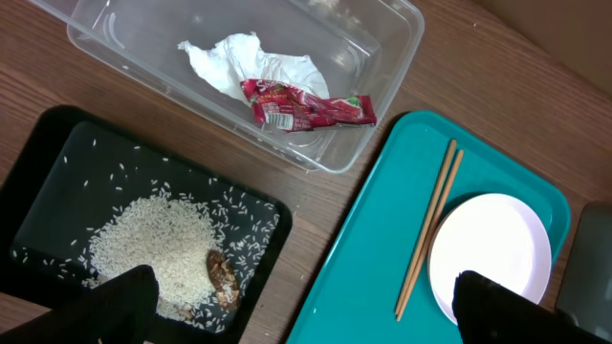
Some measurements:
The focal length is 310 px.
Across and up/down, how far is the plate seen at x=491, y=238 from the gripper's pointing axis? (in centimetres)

Right: 25.5 cm and down: 19.6 cm.

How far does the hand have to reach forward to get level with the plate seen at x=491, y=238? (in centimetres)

Around 27.2 cm.

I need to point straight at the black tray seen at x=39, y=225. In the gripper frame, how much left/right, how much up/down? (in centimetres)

Left: 28.2 cm and down: 12.1 cm.

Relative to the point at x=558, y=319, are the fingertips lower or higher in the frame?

Higher.

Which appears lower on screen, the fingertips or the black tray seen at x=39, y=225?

The fingertips.

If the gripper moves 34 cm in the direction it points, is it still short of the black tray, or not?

No.

